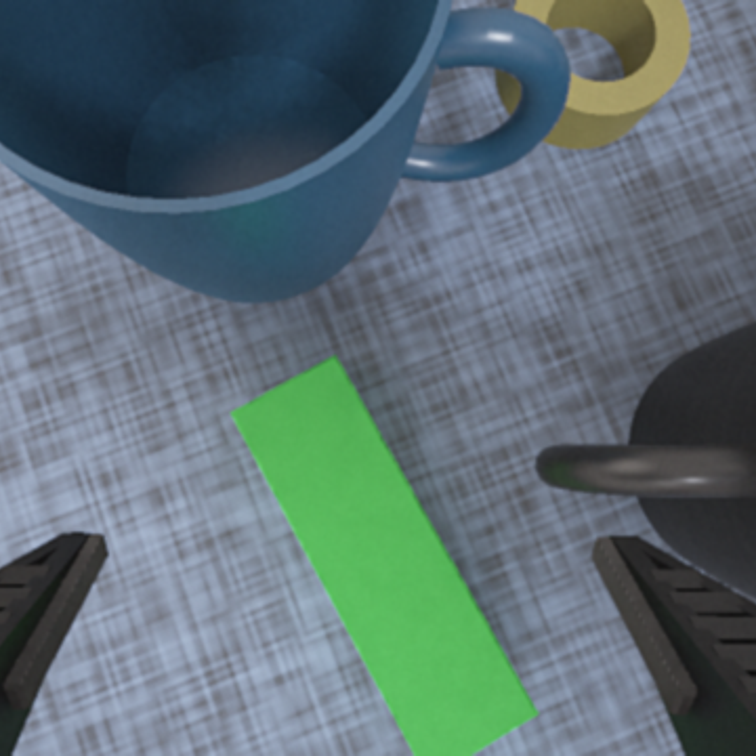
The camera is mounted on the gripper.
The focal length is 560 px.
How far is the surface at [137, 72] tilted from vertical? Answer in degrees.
9
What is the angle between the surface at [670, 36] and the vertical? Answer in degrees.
90
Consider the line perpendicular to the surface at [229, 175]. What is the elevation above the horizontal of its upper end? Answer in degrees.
90
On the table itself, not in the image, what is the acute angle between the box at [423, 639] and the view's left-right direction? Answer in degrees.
60
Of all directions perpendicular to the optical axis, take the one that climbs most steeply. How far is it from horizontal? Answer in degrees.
8
